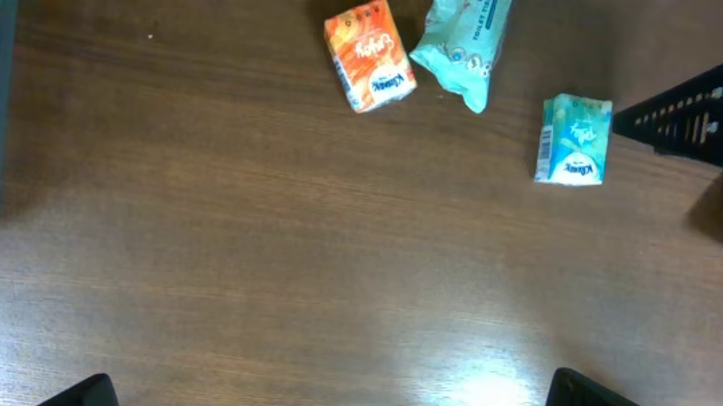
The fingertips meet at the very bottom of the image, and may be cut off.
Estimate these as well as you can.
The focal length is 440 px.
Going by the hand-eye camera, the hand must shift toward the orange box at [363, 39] up.
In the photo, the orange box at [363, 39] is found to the right of the gripper.
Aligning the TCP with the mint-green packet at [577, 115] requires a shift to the right.
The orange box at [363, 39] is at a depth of thirty-four centimetres.
